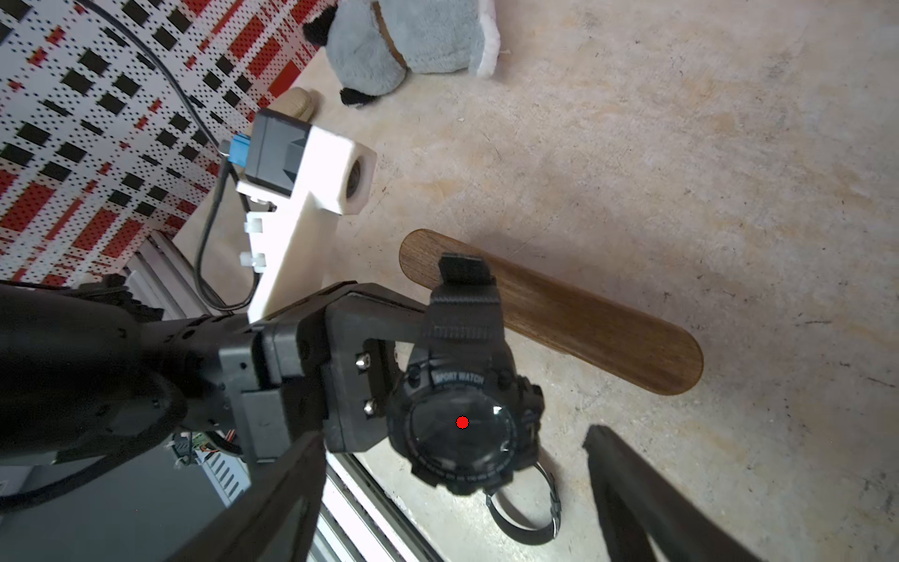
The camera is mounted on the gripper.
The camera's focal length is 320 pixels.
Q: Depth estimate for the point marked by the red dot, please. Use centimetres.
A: 9.9 centimetres.
